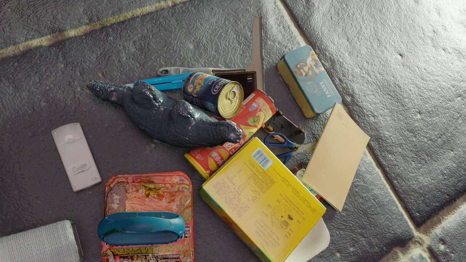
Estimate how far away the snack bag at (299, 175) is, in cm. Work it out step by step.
Edge pixels: (298, 164), (321, 202)
Real span parallel to the image plane ≈ 10.2 cm
Span in the image = √((321 − 298)² + (202 − 164)²) = 44 px
Focal length ≈ 330 px
Distance = focal length × real span / span in the image = 330 × 10.2 / 44 = 76.5 cm
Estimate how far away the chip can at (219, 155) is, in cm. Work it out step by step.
Edge pixels: (194, 168), (269, 96)
Real span parallel to the image plane ≈ 22.1 cm
Span in the image = √((269 − 194)² + (168 − 96)²) = 104 px
Distance = focal length × real span / span in the image = 330 × 22.1 / 104 = 70.1 cm
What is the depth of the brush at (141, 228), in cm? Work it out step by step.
Edge pixels: (97, 229), (185, 227)
Real span parallel to the image plane ≈ 14.7 cm
Span in the image = √((185 − 97)² + (229 − 227)²) = 88 px
Distance = focal length × real span / span in the image = 330 × 14.7 / 88 = 55.1 cm
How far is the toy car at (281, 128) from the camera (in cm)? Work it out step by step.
Edge pixels: (269, 118), (301, 144)
Real span parallel to the image plane ≈ 9.6 cm
Span in the image = √((301 − 269)² + (144 − 118)²) = 41 px
Distance = focal length × real span / span in the image = 330 × 9.6 / 41 = 77.3 cm
